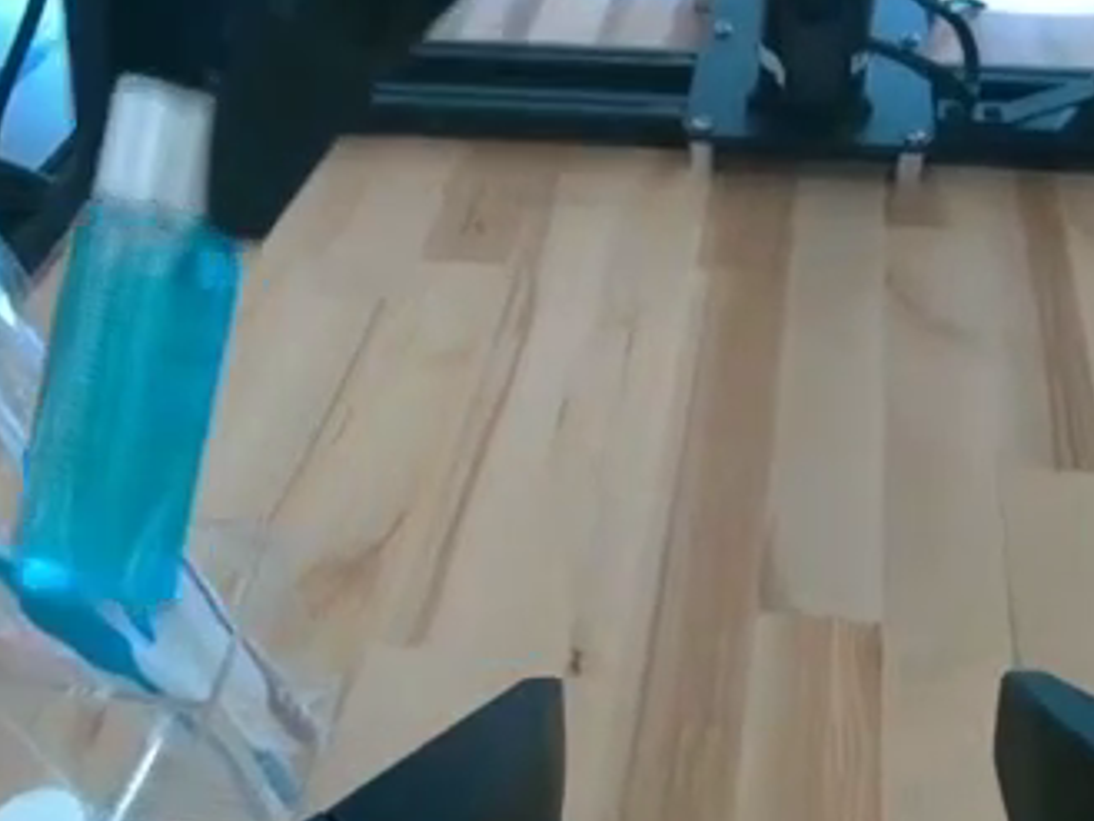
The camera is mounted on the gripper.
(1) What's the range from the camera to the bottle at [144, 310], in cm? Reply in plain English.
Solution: The range from the camera to the bottle at [144, 310] is 18.9 cm.
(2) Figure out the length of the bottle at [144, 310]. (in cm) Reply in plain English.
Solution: Measured end to end, the bottle at [144, 310] is approximately 9.5 cm.
